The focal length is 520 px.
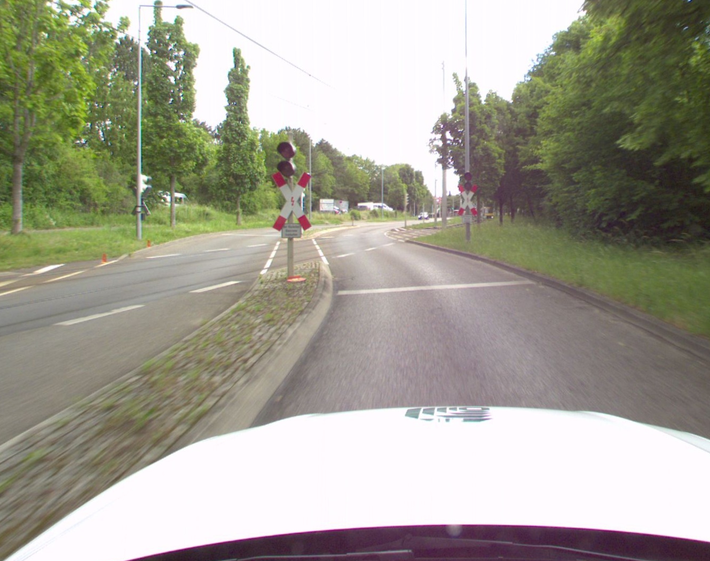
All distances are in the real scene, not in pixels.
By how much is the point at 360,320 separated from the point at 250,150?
34.7m

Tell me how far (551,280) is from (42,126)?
54.5ft

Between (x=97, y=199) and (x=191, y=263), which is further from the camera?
(x=97, y=199)

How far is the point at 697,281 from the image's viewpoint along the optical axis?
23.6 ft

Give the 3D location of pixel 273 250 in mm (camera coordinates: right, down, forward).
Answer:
(-3097, -1295, 22020)

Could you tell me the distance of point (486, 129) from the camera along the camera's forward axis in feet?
85.2

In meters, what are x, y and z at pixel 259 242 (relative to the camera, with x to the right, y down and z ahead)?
(-4.46, -1.99, 26.89)

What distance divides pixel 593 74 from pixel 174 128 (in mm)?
26616

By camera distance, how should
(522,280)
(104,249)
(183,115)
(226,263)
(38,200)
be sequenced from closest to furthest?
(522,280), (226,263), (104,249), (38,200), (183,115)

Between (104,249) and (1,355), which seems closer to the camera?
(1,355)

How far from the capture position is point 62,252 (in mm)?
18228

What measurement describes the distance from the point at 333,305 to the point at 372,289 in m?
1.65

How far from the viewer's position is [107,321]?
864 centimetres

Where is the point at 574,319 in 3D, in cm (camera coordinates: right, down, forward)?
(299, 53, 672)

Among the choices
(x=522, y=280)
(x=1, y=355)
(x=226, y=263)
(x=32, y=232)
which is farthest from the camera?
(x=32, y=232)

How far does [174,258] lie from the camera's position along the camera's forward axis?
19.1m

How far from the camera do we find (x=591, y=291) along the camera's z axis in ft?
26.2

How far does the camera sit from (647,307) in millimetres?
6419

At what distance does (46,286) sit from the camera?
1270 centimetres

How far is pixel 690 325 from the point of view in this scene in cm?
535

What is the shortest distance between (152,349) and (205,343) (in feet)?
3.22

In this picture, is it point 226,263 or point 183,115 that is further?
point 183,115

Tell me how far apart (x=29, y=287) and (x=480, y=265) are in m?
10.5
